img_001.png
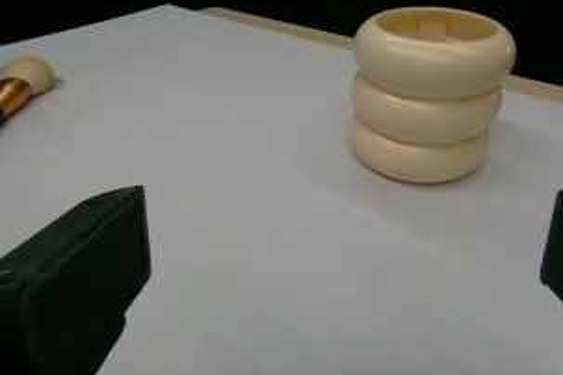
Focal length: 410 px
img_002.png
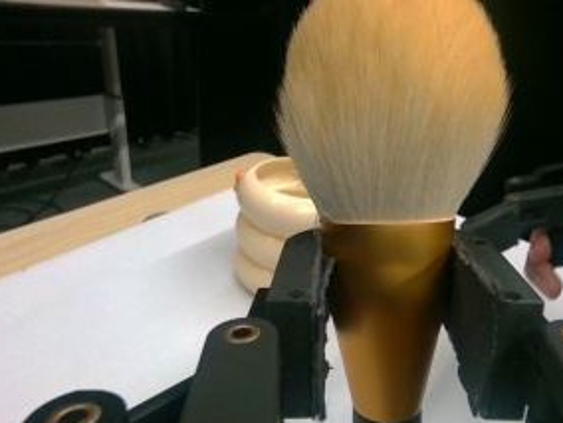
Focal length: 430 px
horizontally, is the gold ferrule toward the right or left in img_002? right
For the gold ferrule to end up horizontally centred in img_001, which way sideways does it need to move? right
